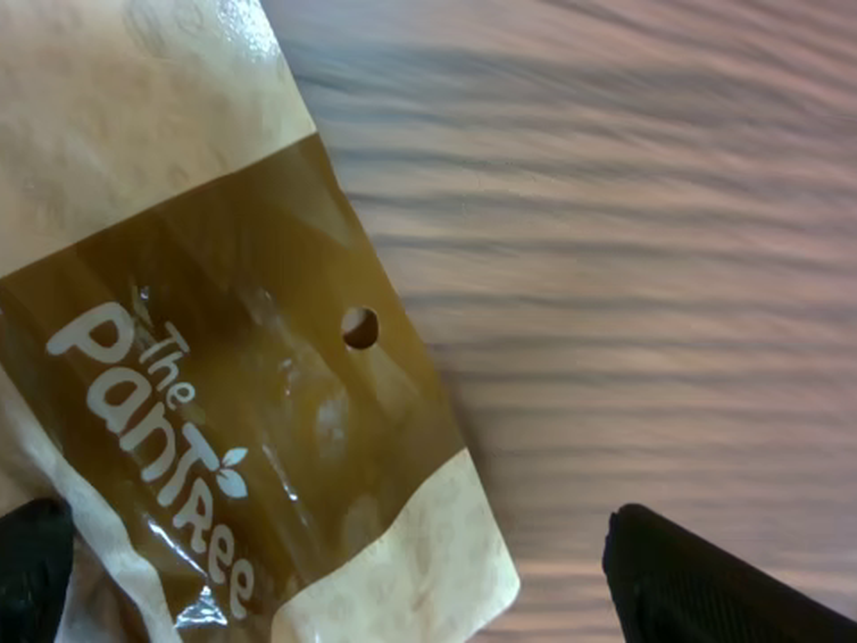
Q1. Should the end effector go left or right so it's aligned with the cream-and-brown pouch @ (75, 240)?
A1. left

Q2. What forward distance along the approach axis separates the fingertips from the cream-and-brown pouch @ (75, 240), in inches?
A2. 0.7 inches

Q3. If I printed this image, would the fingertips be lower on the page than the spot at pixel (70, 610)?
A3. no

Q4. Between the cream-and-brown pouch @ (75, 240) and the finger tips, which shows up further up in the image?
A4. the cream-and-brown pouch @ (75, 240)

